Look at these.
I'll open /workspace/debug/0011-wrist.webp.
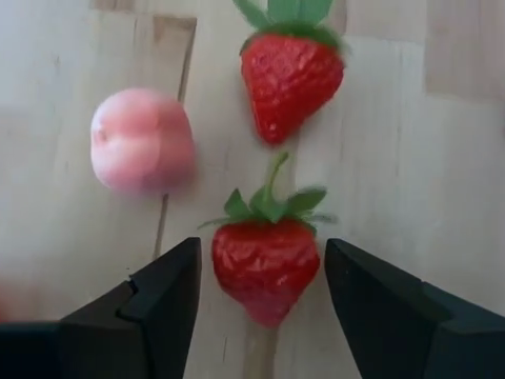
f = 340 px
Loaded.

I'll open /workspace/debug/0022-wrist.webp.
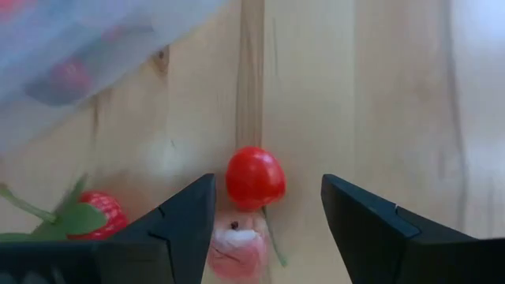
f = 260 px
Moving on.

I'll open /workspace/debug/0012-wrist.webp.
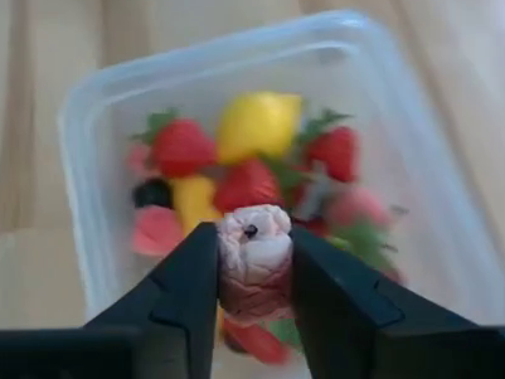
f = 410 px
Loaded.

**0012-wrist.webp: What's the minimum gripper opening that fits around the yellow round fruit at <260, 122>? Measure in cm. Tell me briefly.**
Around 5 centimetres across.

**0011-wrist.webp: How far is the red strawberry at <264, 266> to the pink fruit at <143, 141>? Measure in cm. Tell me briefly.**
About 5 centimetres, straight-line.

